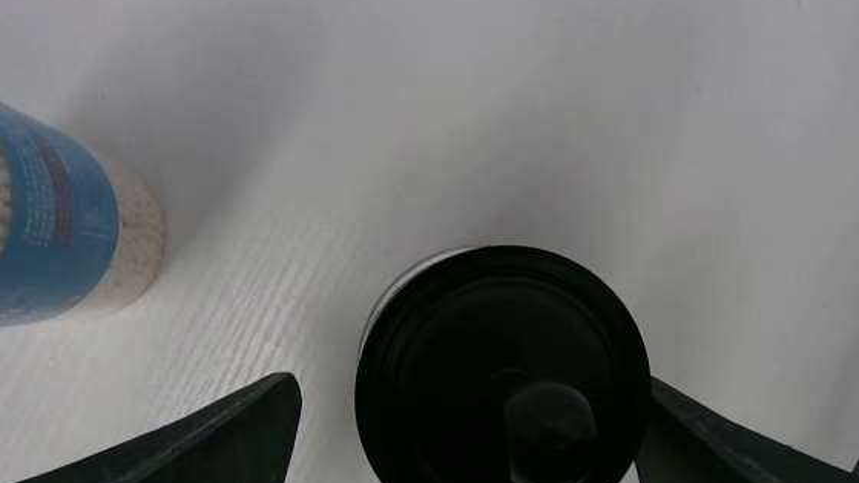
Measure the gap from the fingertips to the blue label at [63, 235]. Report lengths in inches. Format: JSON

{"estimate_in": 4.0}

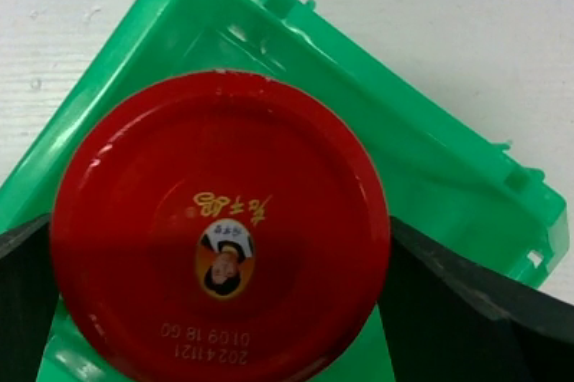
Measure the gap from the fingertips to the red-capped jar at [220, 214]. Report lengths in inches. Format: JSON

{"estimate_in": 1.7}

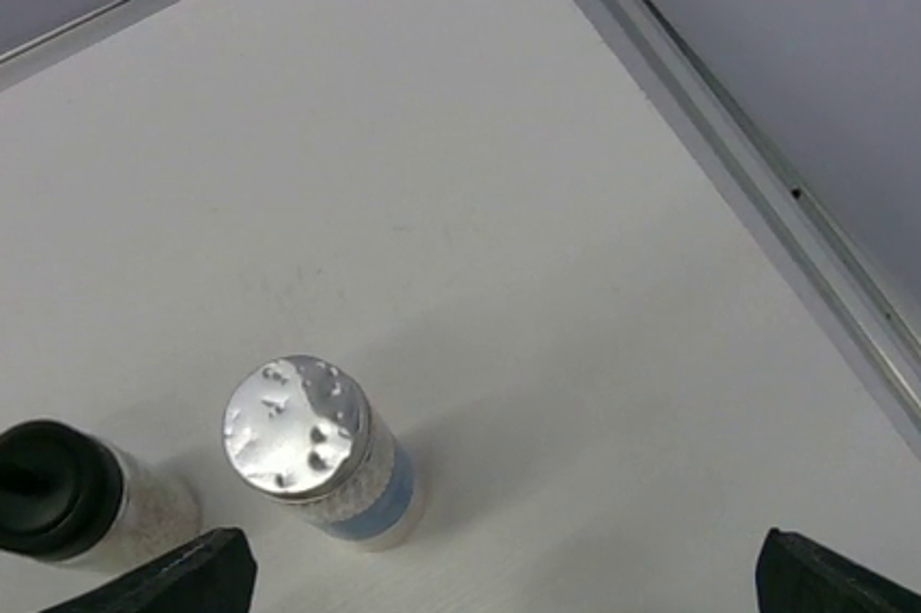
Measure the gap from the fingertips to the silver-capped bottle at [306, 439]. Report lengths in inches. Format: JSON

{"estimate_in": 7.5}

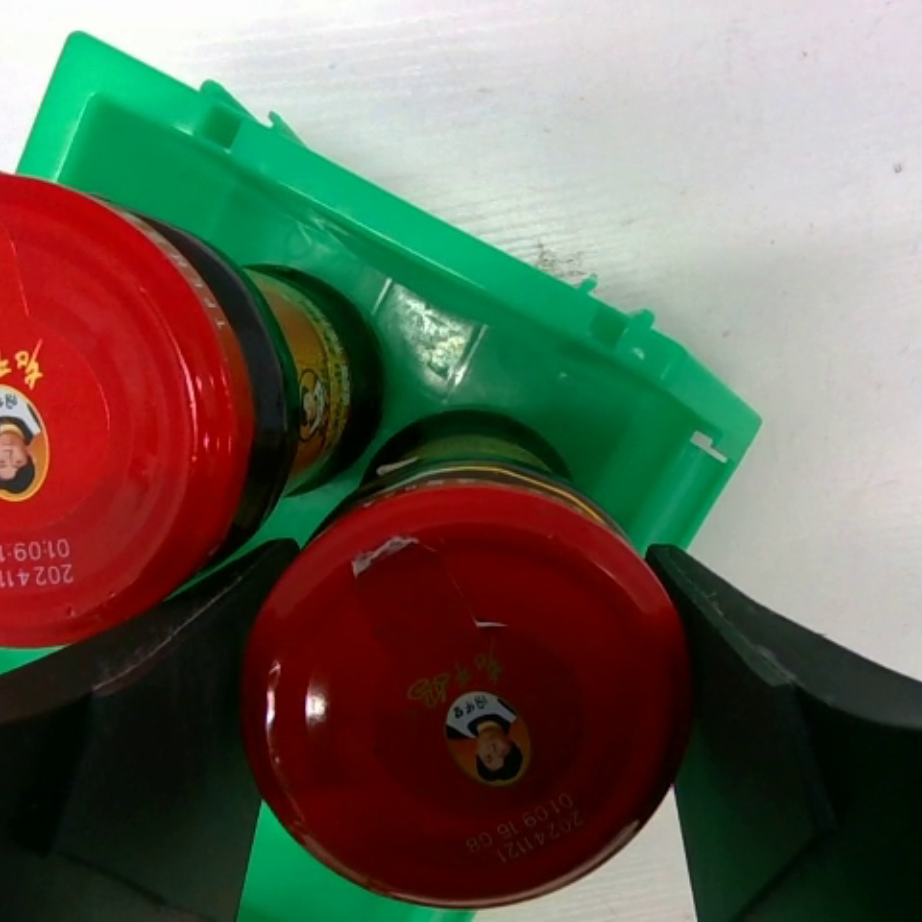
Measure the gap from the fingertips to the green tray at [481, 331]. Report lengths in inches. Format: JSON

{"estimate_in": 3.9}

